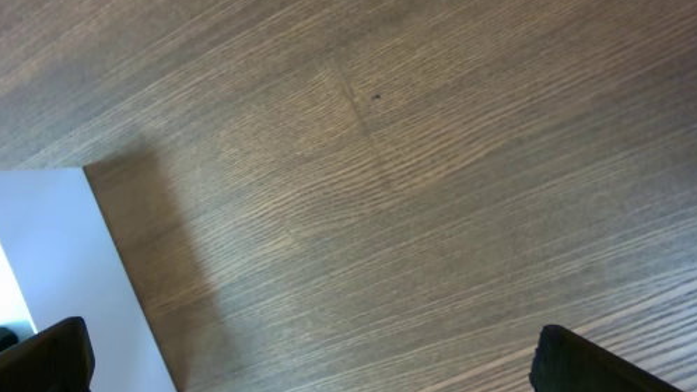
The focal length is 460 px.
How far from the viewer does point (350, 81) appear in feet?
0.973

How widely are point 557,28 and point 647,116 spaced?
0.075 metres

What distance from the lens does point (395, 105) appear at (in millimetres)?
295

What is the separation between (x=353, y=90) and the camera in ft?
0.974

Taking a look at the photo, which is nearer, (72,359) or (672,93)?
(72,359)

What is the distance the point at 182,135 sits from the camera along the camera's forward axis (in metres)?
0.314

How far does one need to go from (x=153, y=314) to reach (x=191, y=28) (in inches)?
8.20

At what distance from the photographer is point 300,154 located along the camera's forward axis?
0.305m

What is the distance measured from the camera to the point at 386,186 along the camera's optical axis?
0.300 meters

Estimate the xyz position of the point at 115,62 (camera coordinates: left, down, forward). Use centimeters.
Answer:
(17.0, -9.7, 31.5)

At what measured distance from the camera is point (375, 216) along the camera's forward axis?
303 millimetres

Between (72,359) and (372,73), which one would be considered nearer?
(72,359)

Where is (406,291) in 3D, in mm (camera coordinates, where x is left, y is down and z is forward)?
(-38, 63, 305)

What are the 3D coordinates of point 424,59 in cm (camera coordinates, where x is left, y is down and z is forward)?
(-4.8, -8.7, 29.0)

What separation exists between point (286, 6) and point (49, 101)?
0.636 ft

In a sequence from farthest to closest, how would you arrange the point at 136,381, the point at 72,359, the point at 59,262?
the point at 136,381 > the point at 59,262 > the point at 72,359

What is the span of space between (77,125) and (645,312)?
403mm

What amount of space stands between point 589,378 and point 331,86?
0.809ft

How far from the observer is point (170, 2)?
1.005ft

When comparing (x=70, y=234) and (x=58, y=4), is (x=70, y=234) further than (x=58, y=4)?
No

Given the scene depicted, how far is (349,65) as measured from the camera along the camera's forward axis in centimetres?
29.6

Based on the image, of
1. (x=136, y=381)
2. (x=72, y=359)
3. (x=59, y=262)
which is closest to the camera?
(x=72, y=359)

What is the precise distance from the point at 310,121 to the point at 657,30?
215mm
